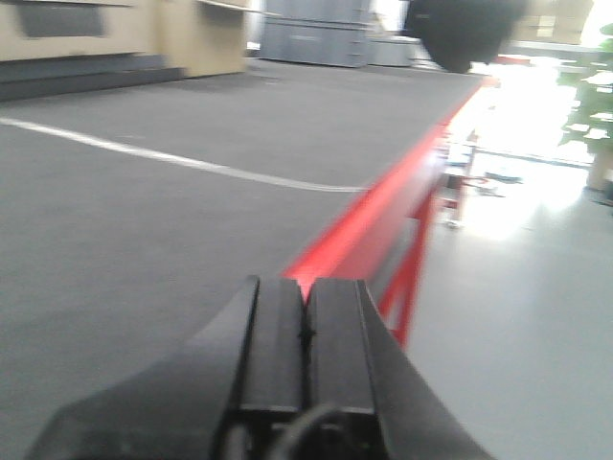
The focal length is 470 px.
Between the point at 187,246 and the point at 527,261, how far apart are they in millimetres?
1997

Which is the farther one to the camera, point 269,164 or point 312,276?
point 269,164

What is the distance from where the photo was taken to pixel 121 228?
0.50 metres

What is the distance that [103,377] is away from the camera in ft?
0.97

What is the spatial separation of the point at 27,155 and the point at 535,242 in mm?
2233

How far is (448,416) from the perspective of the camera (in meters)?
0.07

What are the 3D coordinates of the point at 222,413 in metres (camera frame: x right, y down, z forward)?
(-0.010, 0.029, 0.066)

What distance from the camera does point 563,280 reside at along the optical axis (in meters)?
1.96

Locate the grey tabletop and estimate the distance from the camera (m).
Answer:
(145, 220), 0.518 m

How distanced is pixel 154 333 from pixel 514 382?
131.5 cm

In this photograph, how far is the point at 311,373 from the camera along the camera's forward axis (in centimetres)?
8.4

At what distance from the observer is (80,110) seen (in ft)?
3.31

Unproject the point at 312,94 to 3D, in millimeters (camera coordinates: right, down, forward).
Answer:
(50, -344, 1440)

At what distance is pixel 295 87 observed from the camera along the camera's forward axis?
1560mm

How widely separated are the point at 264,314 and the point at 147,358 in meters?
0.24

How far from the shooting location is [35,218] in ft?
1.67

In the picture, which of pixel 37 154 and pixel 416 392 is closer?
pixel 416 392

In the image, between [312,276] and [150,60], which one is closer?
[312,276]
